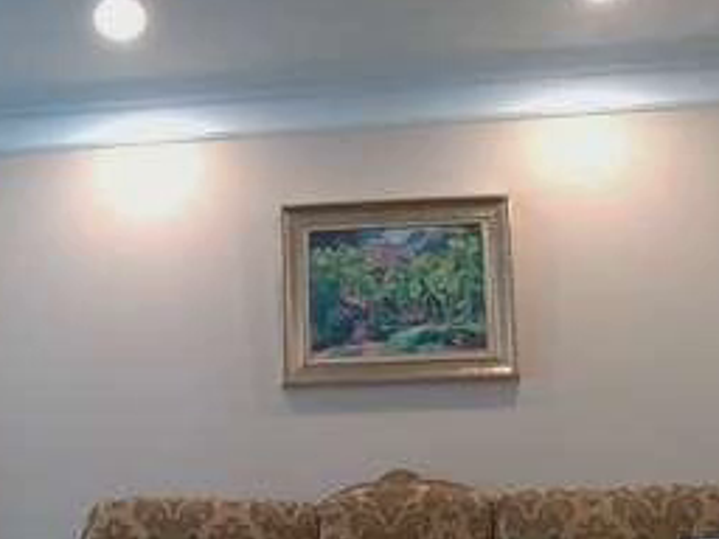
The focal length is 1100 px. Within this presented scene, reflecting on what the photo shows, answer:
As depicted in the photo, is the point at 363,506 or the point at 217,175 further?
the point at 217,175

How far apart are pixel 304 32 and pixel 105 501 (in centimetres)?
179.1

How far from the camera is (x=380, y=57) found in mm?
4238

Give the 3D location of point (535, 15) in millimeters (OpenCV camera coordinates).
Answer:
(588, -855, 4059)

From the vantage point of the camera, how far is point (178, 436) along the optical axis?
3.83 meters

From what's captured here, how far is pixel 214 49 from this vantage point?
4.09 m

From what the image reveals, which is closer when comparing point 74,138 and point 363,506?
point 363,506

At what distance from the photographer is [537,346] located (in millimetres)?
3931

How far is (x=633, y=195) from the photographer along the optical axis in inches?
162.00

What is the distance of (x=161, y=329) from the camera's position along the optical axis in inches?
155.95

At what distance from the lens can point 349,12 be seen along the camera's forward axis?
12.953 ft

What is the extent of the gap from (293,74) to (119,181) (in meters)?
0.76

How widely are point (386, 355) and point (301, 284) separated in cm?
39.4

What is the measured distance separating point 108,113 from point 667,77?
2.04m

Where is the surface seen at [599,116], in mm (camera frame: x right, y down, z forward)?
(846, -530, 4218)

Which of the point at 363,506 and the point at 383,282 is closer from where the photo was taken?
the point at 363,506

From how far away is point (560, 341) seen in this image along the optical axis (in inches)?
154.92

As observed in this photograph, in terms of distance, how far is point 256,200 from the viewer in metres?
4.13

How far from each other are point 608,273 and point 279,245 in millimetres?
1152

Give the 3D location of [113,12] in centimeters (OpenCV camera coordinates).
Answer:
(-83.3, -86.0, 380.7)

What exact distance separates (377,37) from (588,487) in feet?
5.69
